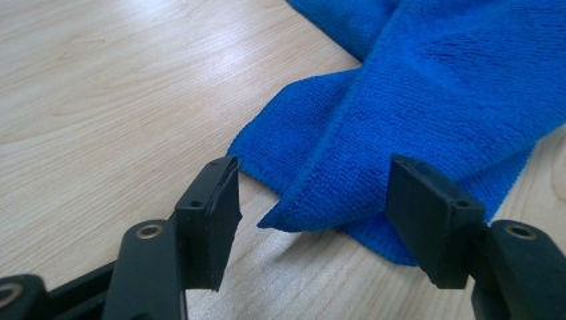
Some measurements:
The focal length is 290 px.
> Give an estimate of the distance between pixel 79,254 and pixel 501,230.
Options: 20 inches | 3 inches | 6 inches | 11 inches
6 inches
> From the camera's point of view, is pixel 450,156 or pixel 15,31 farther away?
Options: pixel 450,156 | pixel 15,31
pixel 15,31
> Relative to the camera, is pixel 34,22 farther off than pixel 453,48?
Options: Yes | No
Yes
> What is the distance between the camera and pixel 79,254?
Options: 3 inches | 5 inches | 2 inches | 7 inches
5 inches
> Pick the nearer of pixel 295,26 and pixel 501,230.
Options: pixel 501,230 | pixel 295,26
pixel 501,230
> Give me the direct distance from pixel 34,22 to pixel 295,26.
Options: 29 inches | 8 inches | 15 inches | 4 inches
8 inches
